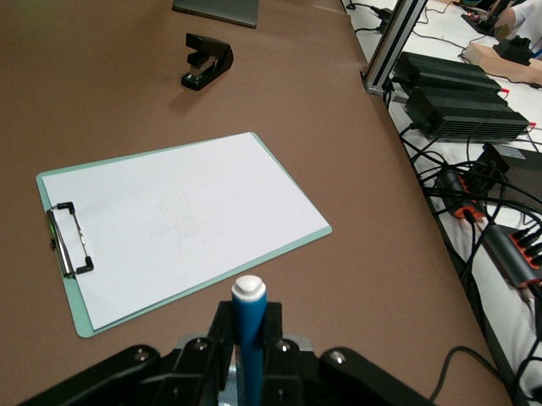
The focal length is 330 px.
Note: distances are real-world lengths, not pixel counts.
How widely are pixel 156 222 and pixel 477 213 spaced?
1.601 feet

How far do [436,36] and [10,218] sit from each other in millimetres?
1374

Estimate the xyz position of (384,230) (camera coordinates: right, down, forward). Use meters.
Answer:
(0.159, 0.037, 0.468)

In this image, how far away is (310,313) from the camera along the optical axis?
358 millimetres

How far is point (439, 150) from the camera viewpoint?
661 mm

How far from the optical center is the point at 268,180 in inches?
18.80

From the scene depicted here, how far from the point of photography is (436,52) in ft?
3.526

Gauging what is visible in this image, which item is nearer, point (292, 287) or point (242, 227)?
point (292, 287)

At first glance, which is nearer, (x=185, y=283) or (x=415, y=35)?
(x=185, y=283)

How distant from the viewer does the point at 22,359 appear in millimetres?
271

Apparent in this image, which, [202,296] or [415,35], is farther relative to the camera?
[415,35]

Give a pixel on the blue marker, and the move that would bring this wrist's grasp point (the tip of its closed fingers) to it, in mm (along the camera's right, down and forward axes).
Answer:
(249, 326), offset (1, -7, -23)

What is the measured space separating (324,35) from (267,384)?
99.6 centimetres

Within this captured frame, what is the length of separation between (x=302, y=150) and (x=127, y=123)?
27.7 centimetres

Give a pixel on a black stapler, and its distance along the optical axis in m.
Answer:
(206, 61), 0.591 m

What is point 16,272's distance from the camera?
1.033 feet

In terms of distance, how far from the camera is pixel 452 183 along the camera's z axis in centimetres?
54.9

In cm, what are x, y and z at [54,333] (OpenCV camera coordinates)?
(-19.4, 11.5, 28.9)

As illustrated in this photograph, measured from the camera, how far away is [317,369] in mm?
112
